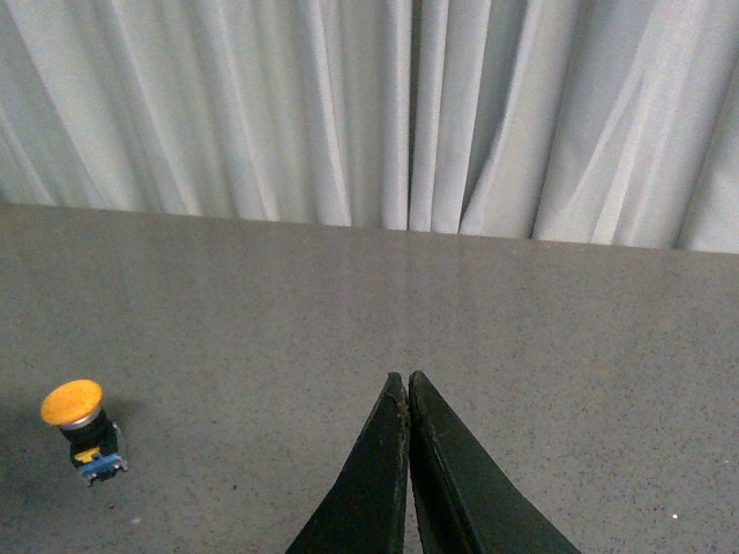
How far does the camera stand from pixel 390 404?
0.279ft

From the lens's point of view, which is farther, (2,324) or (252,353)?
(2,324)

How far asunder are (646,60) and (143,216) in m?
0.721

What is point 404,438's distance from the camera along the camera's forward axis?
78mm

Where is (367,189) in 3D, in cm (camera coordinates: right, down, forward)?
(-0.3, -13.5, 66.8)

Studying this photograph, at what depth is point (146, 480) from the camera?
1.118 feet

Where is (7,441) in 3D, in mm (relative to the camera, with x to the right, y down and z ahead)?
(-298, 131, 374)

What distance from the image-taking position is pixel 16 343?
481mm

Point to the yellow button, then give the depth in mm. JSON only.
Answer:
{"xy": [80, 426], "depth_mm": 310}

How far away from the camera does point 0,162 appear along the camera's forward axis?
0.764 meters

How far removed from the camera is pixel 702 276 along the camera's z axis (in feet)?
1.787

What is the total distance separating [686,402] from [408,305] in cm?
27.2

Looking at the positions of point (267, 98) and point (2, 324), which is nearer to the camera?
point (2, 324)

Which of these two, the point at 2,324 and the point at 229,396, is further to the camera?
the point at 2,324

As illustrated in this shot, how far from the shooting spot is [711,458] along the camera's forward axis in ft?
1.109

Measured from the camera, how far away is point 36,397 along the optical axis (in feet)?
1.361

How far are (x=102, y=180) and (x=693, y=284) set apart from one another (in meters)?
0.857

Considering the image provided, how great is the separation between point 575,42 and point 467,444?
545 millimetres
